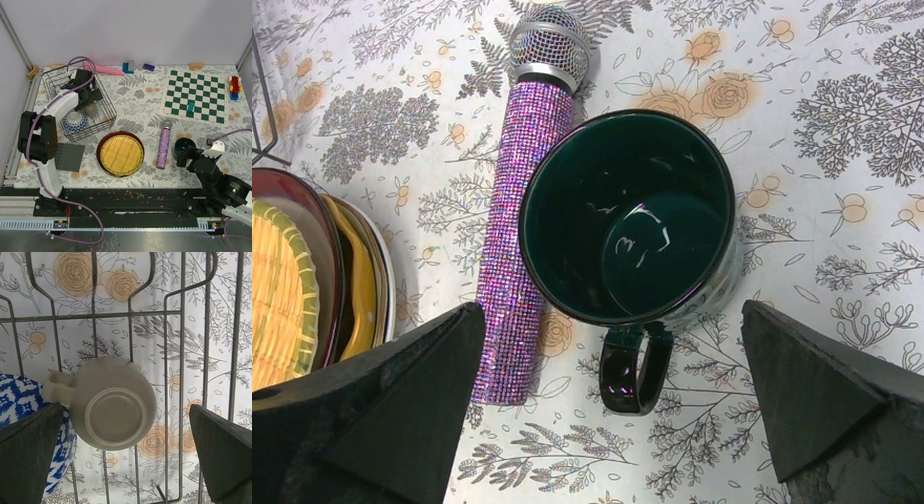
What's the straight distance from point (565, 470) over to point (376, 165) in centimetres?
27
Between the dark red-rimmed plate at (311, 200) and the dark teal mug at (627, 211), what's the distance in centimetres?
19
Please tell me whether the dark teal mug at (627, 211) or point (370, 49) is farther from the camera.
point (370, 49)
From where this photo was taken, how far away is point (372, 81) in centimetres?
39
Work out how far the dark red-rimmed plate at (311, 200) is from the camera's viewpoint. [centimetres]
28
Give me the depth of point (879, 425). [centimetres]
7
